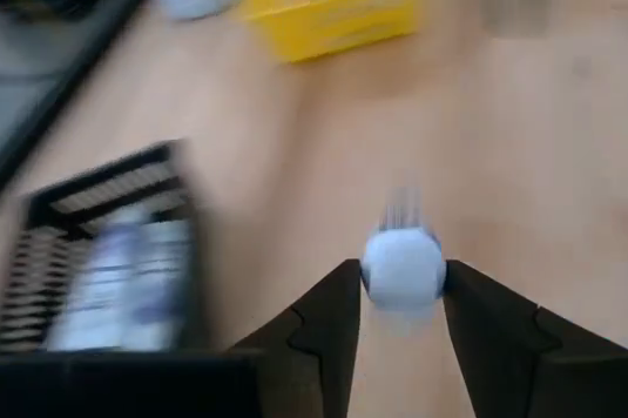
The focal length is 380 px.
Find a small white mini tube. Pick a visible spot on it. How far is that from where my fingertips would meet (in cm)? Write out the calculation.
Where the fingertips would meet: pixel (404, 280), depth ≈ 11.0 cm
Small white mini tube: pixel (403, 268), depth ≈ 10.1 cm
Ahead = object depth - fingertip depth = 10.1 - 11.0 = -0.9 cm
Right of the fingertips ≈ -0.1 cm
Down from the fingertips ≈ -0.5 cm
Distance = √(ahead² + right² + down²) = √((-0.9)² + (-0.1)² + (-0.5)²) = 1.0 cm
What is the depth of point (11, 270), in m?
0.22
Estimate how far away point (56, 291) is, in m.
0.24
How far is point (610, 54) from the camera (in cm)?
28.2
